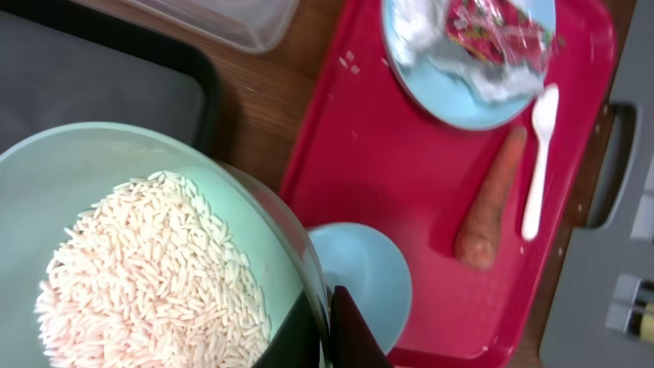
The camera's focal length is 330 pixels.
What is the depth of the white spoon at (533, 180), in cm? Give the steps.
True size ~ 15.9 cm
Endpoints: (525, 239), (548, 86)
Apparent size = sqrt((548 - 525)**2 + (239 - 86)**2) = 155 px
Depth = focal length * true size / apparent size = 330 * 15.9 / 155 = 33.9 cm
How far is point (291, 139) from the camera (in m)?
0.260
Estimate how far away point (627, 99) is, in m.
0.366
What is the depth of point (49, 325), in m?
0.103
